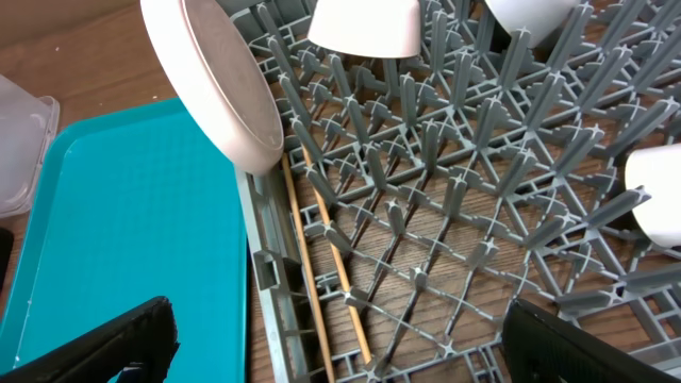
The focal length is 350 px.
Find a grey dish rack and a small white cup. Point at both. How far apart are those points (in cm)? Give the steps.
Grey dish rack: at (518, 110), depth ≈ 34.2 cm
Small white cup: at (653, 164), depth ≈ 24.5 cm
Gap across the image ≈ 7.6 cm
Depth gap = 34.2 − 24.5 = 9.7 cm
Total distance = √(gap across the image² + depth gap²) = √(7.6² + 9.7²) = 12.3 cm
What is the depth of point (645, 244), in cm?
27.8
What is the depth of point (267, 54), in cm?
45.0
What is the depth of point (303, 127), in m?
0.309
